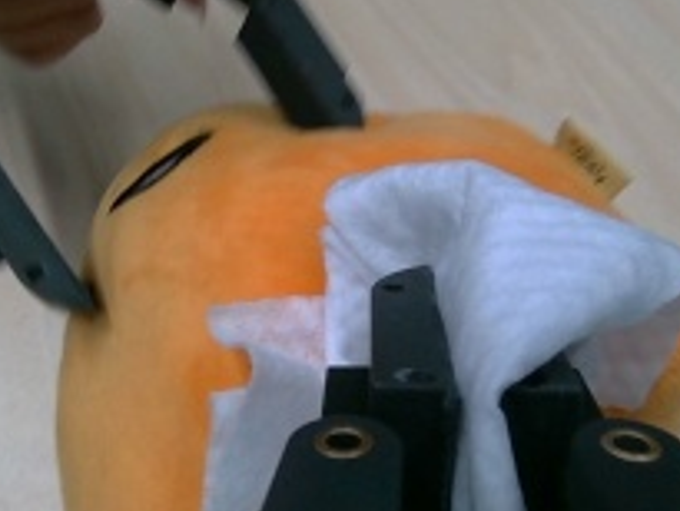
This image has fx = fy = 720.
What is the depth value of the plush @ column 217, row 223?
about 134 millimetres
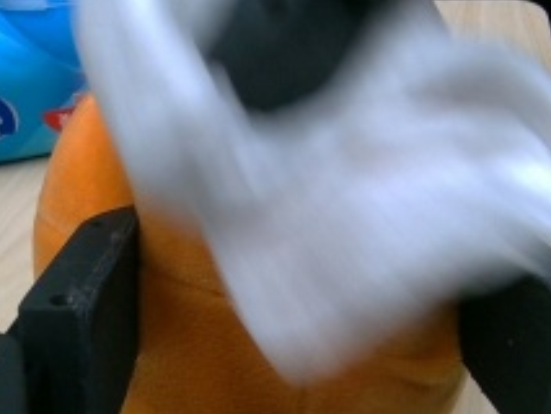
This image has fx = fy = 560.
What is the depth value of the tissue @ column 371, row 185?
about 73 millimetres
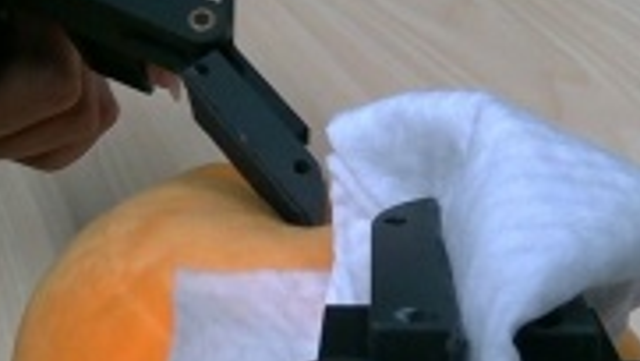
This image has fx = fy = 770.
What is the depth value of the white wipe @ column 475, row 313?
about 80 millimetres
